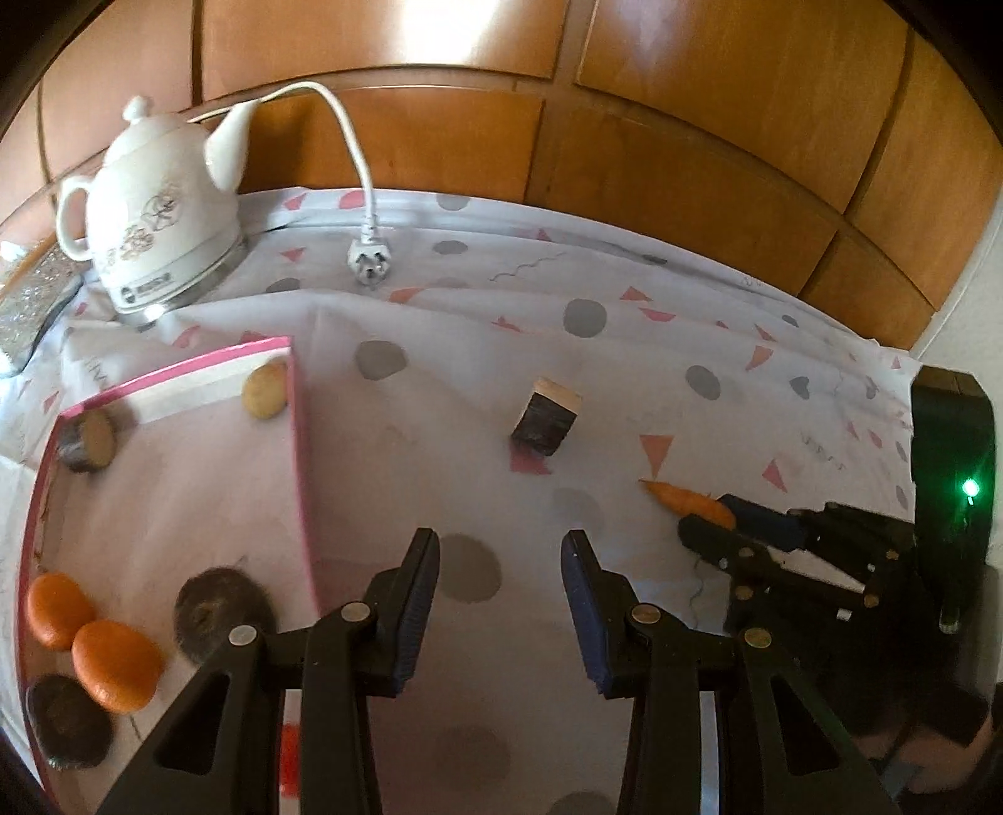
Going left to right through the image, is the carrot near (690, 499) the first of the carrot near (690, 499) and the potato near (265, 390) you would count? No.
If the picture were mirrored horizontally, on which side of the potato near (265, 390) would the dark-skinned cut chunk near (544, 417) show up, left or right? Left.
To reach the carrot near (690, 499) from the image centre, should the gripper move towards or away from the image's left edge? Away from.
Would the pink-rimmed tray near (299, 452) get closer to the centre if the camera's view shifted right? No.
